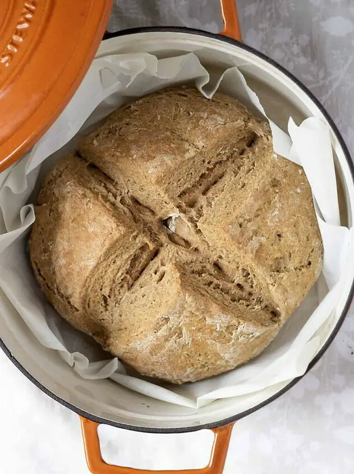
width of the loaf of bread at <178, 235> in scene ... 18.5 cm
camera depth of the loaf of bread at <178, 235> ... 51.9 cm
